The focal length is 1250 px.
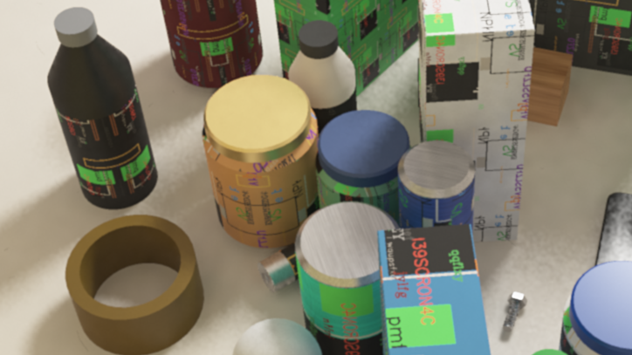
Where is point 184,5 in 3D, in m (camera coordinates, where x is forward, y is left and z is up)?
(1.037, 0.109, 0.143)

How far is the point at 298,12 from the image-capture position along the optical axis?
3.340ft

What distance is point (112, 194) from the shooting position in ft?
3.327

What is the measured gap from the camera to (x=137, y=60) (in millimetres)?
1146

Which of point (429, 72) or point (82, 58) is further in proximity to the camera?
point (82, 58)

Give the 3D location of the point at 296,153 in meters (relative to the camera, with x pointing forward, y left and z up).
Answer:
(0.922, 0.015, 0.017)

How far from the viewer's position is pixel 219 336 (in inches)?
37.04

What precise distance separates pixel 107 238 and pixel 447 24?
1.039 ft

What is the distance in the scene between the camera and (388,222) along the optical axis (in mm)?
860

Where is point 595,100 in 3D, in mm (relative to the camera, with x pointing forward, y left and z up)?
(1073, -240, 66)

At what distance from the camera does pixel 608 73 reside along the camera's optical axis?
109.3 cm

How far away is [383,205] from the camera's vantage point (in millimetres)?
920

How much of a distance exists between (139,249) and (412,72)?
301 mm

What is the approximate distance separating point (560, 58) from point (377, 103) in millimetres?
161

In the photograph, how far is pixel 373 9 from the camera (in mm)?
1046

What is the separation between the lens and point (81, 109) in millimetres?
940

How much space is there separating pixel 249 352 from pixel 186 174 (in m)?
0.235

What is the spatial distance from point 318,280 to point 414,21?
14.02 inches

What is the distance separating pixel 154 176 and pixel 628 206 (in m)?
0.385
